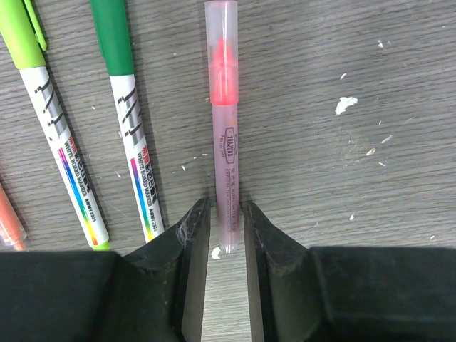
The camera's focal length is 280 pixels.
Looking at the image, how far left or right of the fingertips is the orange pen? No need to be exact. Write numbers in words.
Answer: Left by twelve centimetres
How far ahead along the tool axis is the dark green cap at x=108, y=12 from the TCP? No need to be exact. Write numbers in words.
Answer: Three centimetres
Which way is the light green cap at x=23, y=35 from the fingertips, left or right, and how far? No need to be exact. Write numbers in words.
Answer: Left by eight centimetres
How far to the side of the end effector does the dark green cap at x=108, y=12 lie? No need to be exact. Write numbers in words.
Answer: Left by four centimetres
